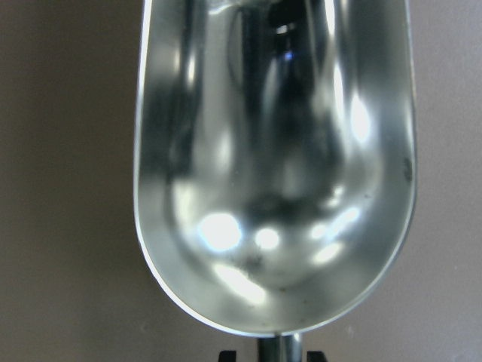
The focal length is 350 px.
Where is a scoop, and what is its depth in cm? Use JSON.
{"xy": [275, 151], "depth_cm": 14.8}
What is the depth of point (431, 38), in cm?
14.4
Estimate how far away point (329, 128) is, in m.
0.148
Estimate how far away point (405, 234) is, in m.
0.155
